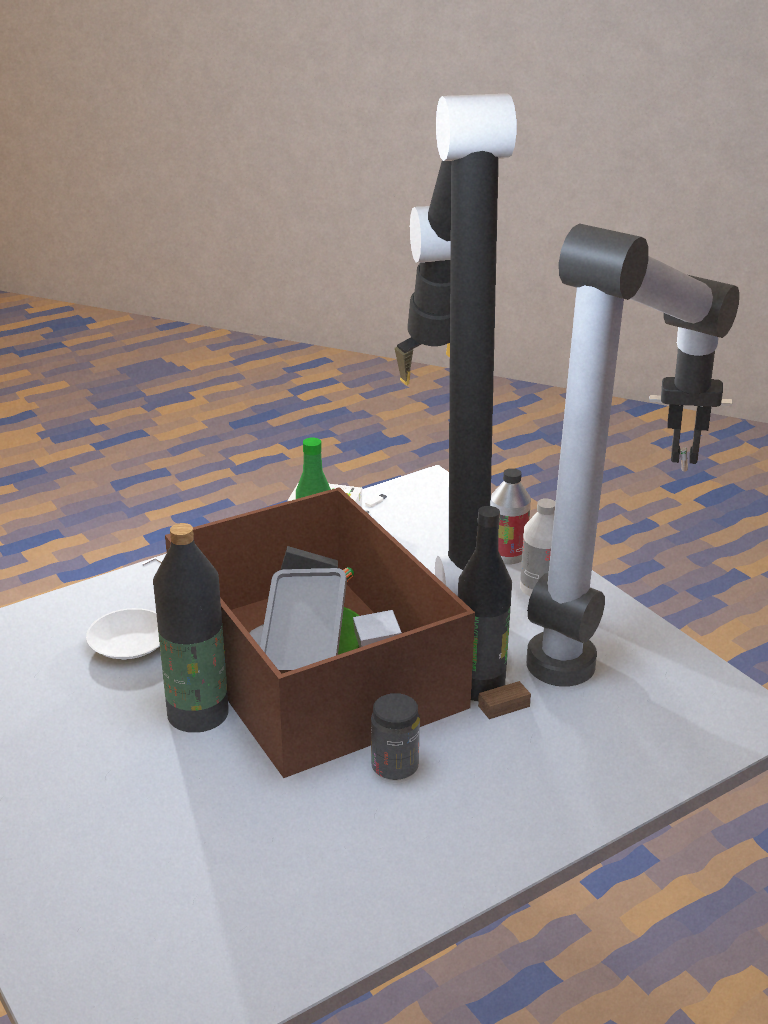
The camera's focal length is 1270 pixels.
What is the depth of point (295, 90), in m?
4.61
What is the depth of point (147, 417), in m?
4.54
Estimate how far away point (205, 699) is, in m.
1.77
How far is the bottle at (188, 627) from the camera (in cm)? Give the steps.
Real size ≈ 8.6 cm
Edges: (158, 630), (221, 625)
Size in pixels = sqrt((221 - 158)^2 + (630 - 625)^2) = 63 px
Distance from the camera = focal length * real size / size in pixels = 1270 * 8.6 / 63 = 173.4 cm
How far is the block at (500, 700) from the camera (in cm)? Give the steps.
Real size ≈ 7.6 cm
Edges: (479, 707), (529, 692)
Size in pixels = sqrt((529 - 479)^2 + (707 - 692)^2) = 52 px
Distance from the camera = focal length * real size / size in pixels = 1270 * 7.6 / 52 = 185.6 cm
